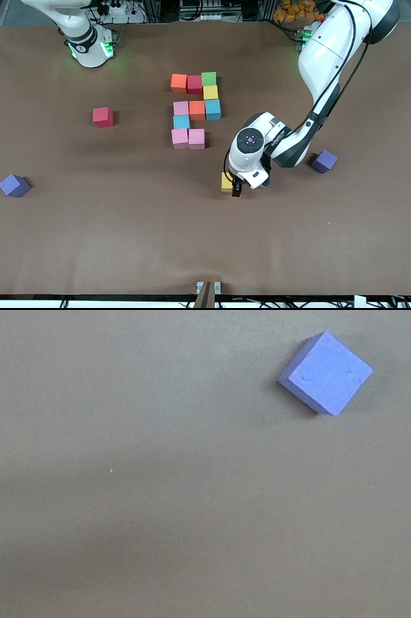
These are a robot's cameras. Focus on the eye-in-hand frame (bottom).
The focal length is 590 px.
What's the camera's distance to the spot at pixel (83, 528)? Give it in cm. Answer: Estimated at 62.9 cm.
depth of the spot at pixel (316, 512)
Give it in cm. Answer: Estimated at 64.0 cm.
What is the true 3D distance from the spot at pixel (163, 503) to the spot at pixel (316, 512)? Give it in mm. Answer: 164 mm
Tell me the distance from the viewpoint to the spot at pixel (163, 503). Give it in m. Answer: The depth is 0.630 m.
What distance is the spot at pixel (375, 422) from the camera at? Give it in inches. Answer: Roughly 24.8 in from the viewpoint.
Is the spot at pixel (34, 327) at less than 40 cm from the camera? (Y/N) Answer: N
